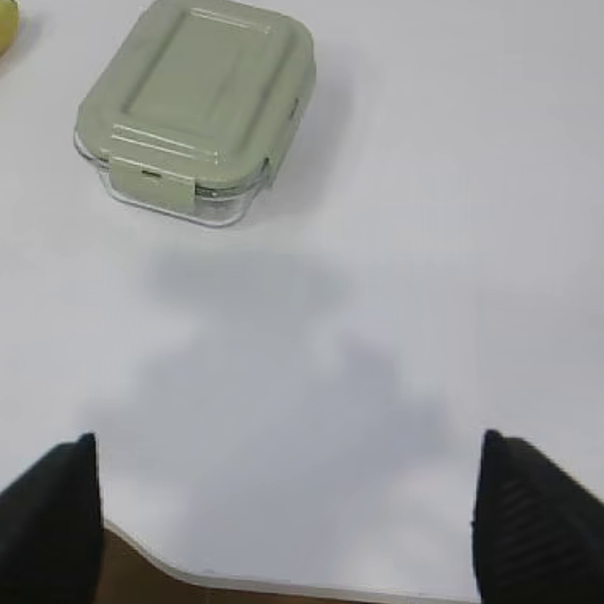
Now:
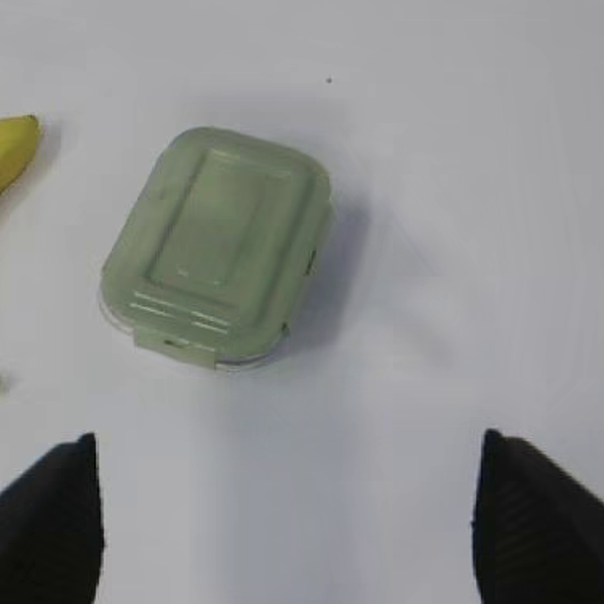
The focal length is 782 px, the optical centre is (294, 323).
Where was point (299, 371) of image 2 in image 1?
[283, 230]
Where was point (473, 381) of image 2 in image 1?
[462, 240]
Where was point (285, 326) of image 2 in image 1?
[267, 161]
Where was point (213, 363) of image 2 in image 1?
[192, 195]
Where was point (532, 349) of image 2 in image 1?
[522, 213]
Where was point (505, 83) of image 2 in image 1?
out of view
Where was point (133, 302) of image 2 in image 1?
[111, 134]
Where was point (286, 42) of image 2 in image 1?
out of view
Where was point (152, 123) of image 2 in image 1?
[133, 18]
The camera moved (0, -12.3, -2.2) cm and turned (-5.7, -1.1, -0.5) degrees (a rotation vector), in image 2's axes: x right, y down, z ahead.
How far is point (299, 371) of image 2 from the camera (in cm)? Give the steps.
In image 1: (283, 230)
Lens distortion: small
Corrected for the turn = (283, 230) rotated by (5.7, 1.1, 0.5) degrees = (299, 150)
Disparity in y = 150 − 371 = -221 px
Pixels from centre = 150 − 323 = -173 px
Depth = (focal length × move down − pixels from centre × move ahead) ÷ disparity = (782 × (-12.3) − (-173) × (-2.2)) ÷ (-221) = (-9618.6 − 380.6) ÷ (-221) = -9999.2 ÷ (-221) = 45.2 cm
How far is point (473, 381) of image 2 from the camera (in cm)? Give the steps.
In image 1: (462, 240)
Lens distortion: small
Corrected for the turn = (462, 240) rotated by (5.7, 1.1, 0.5) degrees = (482, 161)
Disparity in y = 161 − 381 = -220 px
Pixels from centre = 161 − 323 = -162 px
Depth = (focal length × move down − pixels from centre × move ahead) ÷ disparity = (782 × (-12.3) − (-162) × (-2.2)) ÷ (-220) = (-9618.6 − 356.4) ÷ (-220) = -9975 ÷ (-220) = 45.3 cm
